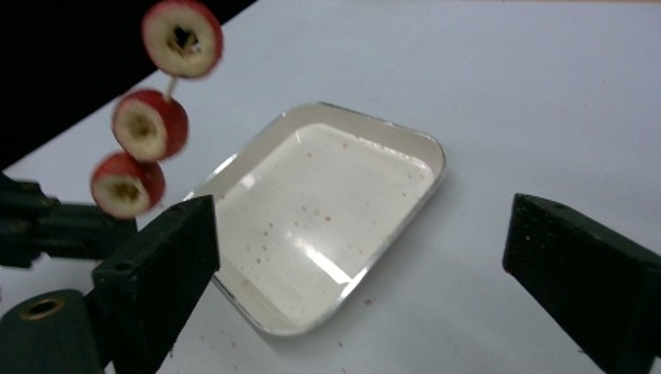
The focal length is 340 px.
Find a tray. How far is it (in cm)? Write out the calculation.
Pixel: (321, 190)
Endpoints: (223, 291), (391, 123)
Span in pixels = √((391 − 223)² + (291 − 123)²) = 238 px
Actual span ≈ 15.1 cm
Depth = focal length × actual span ÷ span in pixels = 340 × 15.1 ÷ 238 = 21.6 cm
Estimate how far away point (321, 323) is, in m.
0.162
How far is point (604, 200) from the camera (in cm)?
17.4
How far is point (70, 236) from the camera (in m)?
0.168
